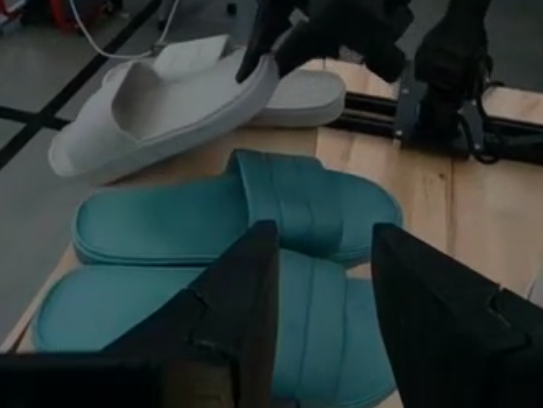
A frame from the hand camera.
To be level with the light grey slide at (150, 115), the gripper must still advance 380 millimeters.
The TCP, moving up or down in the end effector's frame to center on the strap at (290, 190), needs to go 107 millimeters down.
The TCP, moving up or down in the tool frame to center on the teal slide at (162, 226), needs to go 136 millimeters down.
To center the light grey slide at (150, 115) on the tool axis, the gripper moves 128 millimeters to the left and 75 millimeters down.
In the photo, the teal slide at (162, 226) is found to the left of the gripper.
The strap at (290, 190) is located 301 millimeters from the end effector's fingertips.
